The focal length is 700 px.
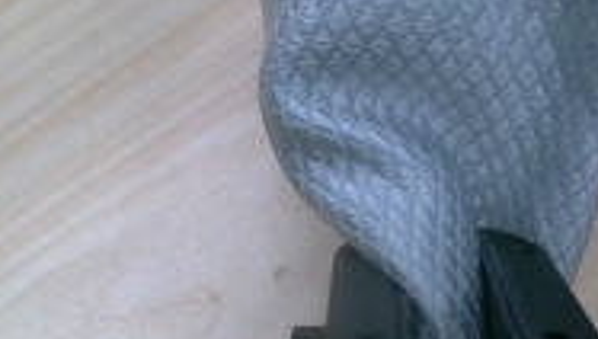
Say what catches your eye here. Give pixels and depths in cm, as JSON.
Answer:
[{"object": "grey cloth", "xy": [458, 68], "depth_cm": 8.0}]

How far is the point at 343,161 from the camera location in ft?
0.266

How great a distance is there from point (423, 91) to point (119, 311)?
0.298ft

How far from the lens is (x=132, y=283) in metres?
0.147

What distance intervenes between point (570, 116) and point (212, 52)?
0.314 feet

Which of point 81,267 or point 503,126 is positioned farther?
point 81,267

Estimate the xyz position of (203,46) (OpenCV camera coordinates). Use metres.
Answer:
(-0.021, -0.027, 0.162)

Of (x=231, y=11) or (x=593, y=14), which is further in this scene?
(x=231, y=11)

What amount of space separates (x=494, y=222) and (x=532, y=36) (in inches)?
0.90

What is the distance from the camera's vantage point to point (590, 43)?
0.081 m

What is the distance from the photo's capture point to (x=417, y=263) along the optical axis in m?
0.076

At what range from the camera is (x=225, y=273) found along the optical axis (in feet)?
0.483

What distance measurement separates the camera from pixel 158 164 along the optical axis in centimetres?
15.4

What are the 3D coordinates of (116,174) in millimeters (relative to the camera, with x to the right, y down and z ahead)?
(-38, 1, 153)

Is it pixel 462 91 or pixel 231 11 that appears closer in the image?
pixel 462 91

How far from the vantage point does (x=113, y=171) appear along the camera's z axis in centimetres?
15.4

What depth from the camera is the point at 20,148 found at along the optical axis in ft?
0.508
